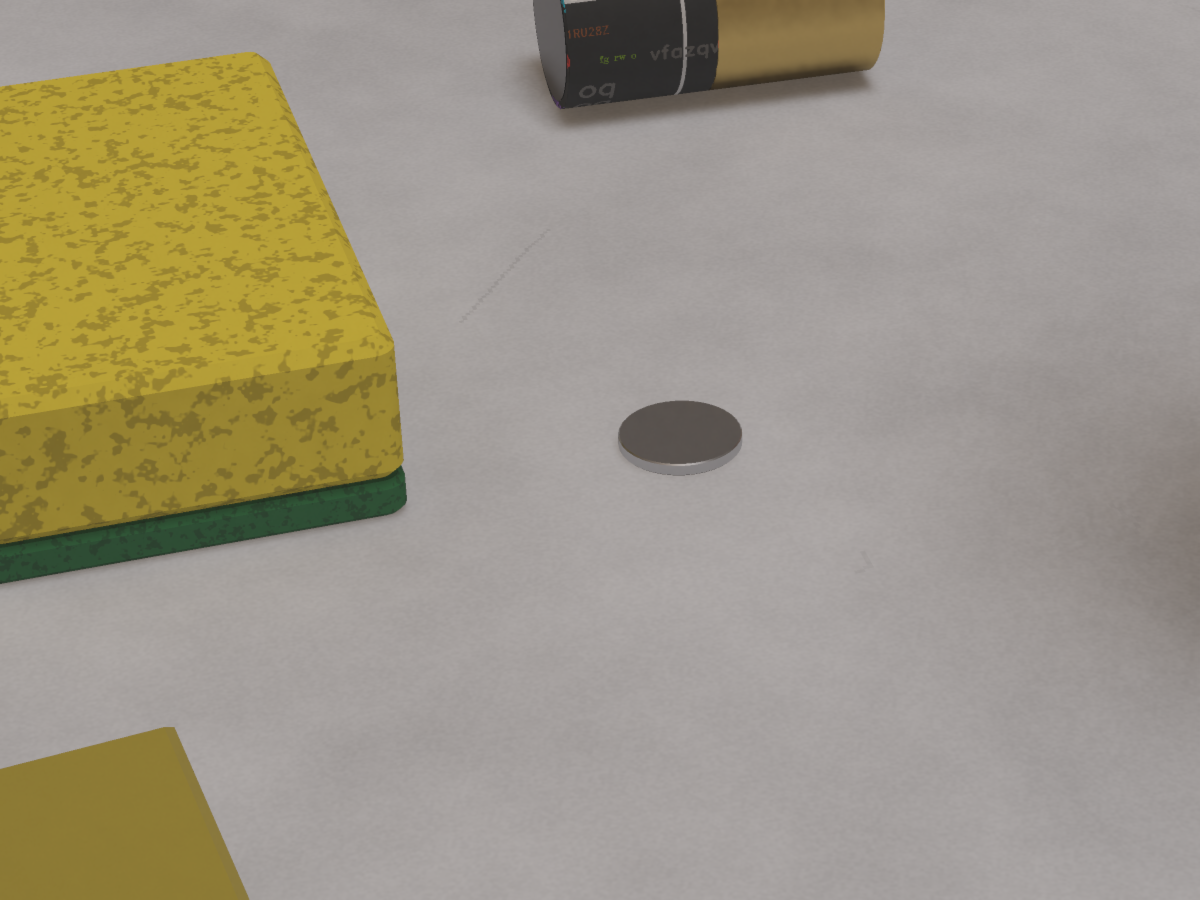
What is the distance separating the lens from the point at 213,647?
38.0cm

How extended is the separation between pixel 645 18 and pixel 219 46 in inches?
3.88

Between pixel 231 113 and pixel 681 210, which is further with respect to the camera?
pixel 681 210

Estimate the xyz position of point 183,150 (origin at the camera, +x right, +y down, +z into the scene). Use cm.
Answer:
(-6.7, -4.8, 44.7)

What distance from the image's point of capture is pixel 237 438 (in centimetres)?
39.2

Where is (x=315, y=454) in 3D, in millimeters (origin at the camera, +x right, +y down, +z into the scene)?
(-41, 1, 397)

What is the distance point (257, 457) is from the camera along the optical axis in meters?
0.395

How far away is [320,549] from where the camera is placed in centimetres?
40.0

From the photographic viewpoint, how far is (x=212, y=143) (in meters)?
0.449

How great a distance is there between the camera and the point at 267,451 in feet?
1.295

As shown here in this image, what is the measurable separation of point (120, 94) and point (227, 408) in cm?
9.8

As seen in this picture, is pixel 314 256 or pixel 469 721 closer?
pixel 469 721

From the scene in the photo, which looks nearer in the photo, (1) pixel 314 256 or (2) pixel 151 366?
(2) pixel 151 366

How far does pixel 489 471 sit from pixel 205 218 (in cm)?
6.0

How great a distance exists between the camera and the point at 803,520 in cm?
40.2

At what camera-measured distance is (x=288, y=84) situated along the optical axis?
0.539m

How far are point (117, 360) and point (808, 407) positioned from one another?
0.355ft
